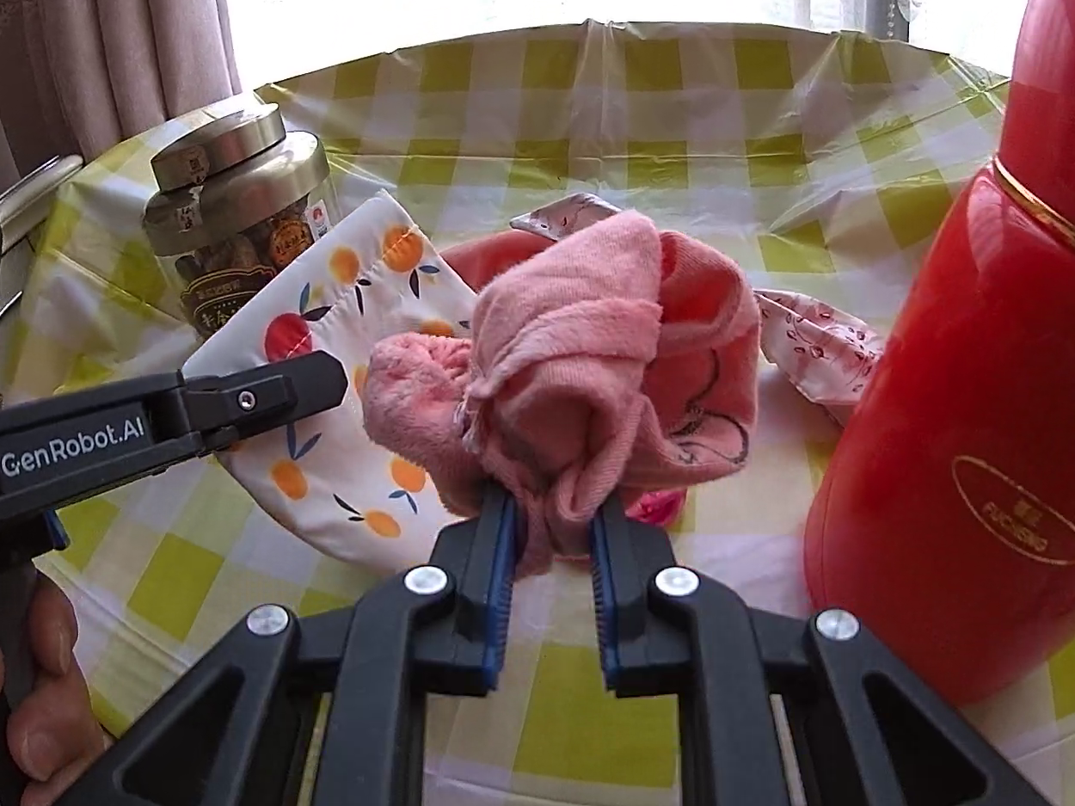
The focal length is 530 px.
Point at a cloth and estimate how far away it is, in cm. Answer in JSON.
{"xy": [591, 355], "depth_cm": 11.1}
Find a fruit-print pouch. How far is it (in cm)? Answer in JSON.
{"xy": [340, 355], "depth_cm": 17.4}
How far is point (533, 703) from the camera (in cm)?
16.1
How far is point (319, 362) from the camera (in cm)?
15.5
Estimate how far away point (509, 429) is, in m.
0.109
